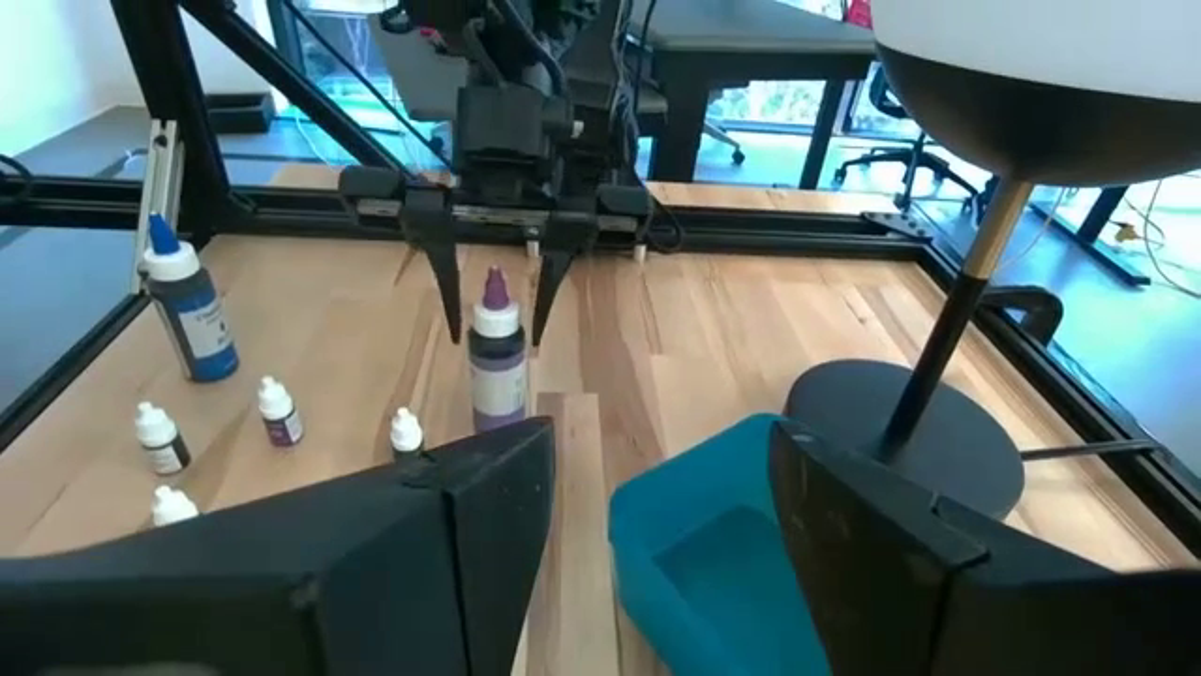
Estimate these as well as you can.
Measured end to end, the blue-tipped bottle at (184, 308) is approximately 10.9 cm.
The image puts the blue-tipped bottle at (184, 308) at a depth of 38.2 cm.
